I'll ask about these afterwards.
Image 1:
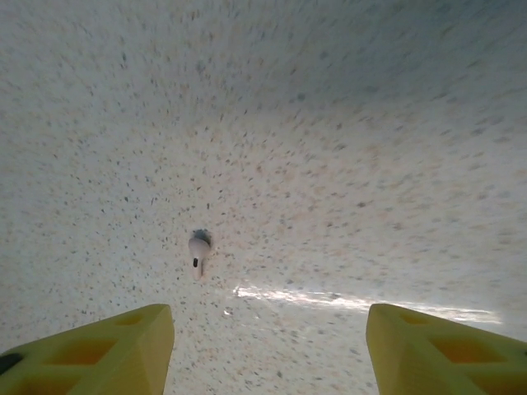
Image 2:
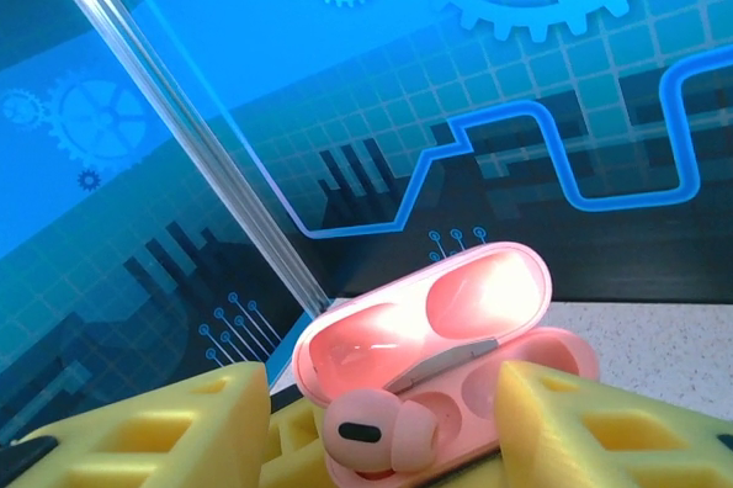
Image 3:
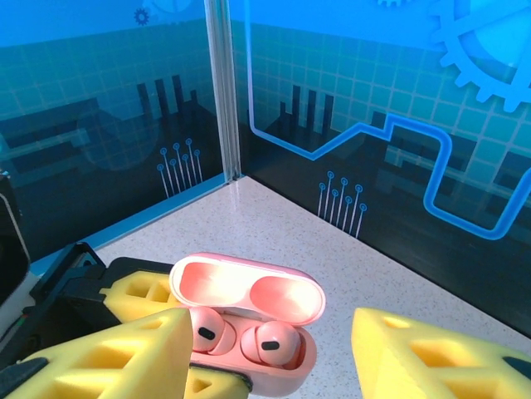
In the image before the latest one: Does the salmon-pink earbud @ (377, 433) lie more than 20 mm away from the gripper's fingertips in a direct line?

nope

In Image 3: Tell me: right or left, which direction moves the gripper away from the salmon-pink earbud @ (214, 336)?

right

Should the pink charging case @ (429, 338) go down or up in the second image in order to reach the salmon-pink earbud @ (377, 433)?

down

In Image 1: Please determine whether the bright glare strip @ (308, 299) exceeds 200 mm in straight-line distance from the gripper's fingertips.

nope

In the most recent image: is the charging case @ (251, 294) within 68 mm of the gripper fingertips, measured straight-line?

yep

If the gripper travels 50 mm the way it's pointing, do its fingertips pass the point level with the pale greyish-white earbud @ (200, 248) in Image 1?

nope

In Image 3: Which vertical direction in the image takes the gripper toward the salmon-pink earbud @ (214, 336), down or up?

down

